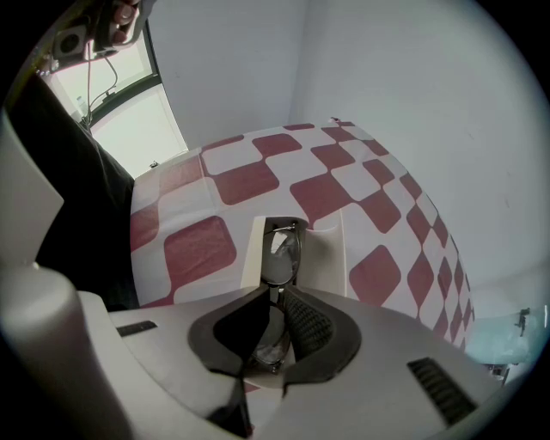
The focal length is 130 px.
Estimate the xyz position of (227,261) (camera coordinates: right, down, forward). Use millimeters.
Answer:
(-55, 47, 134)

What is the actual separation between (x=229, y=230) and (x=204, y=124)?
101.4 centimetres

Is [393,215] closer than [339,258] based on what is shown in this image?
No

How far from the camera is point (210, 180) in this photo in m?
0.180

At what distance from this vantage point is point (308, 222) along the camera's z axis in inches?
6.45

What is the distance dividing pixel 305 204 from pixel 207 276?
5.88 inches

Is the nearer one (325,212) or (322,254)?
(322,254)

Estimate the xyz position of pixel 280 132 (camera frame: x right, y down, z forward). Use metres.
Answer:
(0.008, -0.188, 0.253)

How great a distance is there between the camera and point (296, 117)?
1.085 m

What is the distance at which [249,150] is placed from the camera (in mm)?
216

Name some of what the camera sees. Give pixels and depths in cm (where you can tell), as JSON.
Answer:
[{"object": "glasses", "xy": [280, 256]}, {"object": "open case", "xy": [329, 258], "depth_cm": 14.5}]

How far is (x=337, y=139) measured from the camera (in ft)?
0.867

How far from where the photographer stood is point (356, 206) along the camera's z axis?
0.596 ft

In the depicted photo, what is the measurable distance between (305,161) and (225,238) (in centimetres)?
18.1

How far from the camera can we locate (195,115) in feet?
2.132

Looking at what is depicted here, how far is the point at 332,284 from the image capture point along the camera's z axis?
0.433 ft

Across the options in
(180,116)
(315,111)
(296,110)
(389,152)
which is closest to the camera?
(389,152)

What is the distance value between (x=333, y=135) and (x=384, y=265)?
0.299 metres
